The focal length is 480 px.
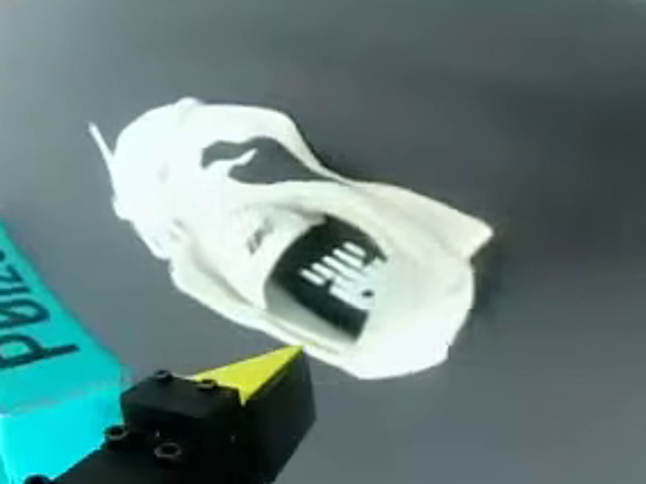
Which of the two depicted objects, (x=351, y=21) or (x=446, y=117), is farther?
(x=351, y=21)

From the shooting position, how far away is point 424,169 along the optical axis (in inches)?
11.08

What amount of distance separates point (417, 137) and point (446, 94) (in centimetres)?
3.2

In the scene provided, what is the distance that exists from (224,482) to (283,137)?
0.267m

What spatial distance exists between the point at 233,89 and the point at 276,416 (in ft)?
0.984

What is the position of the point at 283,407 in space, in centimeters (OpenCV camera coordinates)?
(-1.0, 3.5, 9.9)

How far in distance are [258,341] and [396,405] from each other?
112mm

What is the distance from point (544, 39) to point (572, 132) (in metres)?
0.059

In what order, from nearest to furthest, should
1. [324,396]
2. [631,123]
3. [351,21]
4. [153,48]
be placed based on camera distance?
[631,123] < [351,21] < [324,396] < [153,48]

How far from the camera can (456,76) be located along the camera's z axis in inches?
10.53

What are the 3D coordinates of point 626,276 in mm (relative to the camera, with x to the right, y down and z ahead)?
(166, 24, 229)

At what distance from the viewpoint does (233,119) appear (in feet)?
1.055

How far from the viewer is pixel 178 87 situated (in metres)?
0.381

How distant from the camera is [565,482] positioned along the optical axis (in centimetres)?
25.3

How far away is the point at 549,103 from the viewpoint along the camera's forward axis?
0.794 ft

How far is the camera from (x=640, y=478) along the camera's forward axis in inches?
9.03

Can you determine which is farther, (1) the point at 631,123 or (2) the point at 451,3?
(2) the point at 451,3

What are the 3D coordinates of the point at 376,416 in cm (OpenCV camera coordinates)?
(2.9, 11.9, 31.2)

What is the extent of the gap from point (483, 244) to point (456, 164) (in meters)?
0.050

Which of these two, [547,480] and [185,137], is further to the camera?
[185,137]

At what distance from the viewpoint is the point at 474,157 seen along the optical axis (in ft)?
0.873

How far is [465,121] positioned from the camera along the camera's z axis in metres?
0.267

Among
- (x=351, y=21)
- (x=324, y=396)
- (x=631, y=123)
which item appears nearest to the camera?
(x=631, y=123)
